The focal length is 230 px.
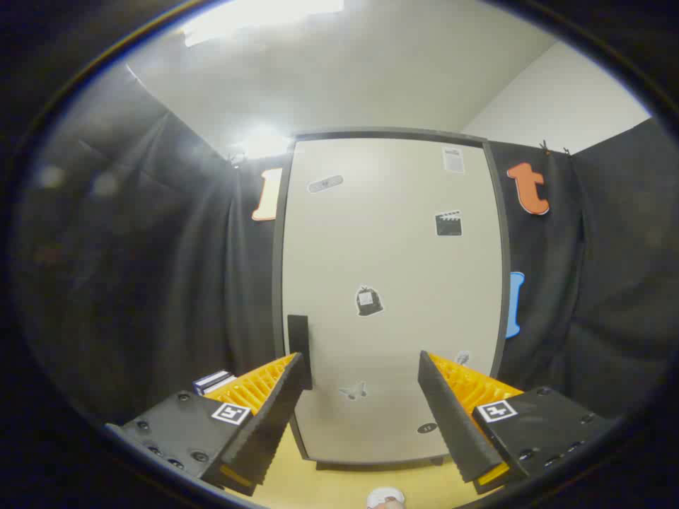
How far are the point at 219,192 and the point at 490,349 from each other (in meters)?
1.210

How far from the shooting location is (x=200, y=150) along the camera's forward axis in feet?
2.678

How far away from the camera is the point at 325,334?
31.8 cm

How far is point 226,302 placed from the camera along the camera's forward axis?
97.2 centimetres

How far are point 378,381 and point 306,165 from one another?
412 millimetres

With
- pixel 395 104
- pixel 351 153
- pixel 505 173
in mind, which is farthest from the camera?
pixel 395 104

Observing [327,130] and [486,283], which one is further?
[327,130]

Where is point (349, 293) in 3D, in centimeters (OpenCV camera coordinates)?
(1.4, 6.2, 32.2)

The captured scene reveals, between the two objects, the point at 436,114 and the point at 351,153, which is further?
the point at 436,114

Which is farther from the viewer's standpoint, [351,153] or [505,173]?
[505,173]

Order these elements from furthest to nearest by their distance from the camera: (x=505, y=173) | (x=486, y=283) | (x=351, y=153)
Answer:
(x=505, y=173), (x=351, y=153), (x=486, y=283)

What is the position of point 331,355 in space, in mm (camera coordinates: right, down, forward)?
(-16, 171, 312)

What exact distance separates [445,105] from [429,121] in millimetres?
272

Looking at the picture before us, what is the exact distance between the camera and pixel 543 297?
23.84 inches

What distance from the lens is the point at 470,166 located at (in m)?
0.323

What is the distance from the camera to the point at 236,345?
93.4 cm

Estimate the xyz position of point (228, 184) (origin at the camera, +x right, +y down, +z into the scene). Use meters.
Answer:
(-0.582, -0.413, 1.058)

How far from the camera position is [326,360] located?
31.2 cm

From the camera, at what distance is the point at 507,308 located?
28.4 centimetres

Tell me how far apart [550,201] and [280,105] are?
1924 millimetres

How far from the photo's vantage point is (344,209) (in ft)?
1.118

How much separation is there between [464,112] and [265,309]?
2203mm

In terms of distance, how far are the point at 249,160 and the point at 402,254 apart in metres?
1.162
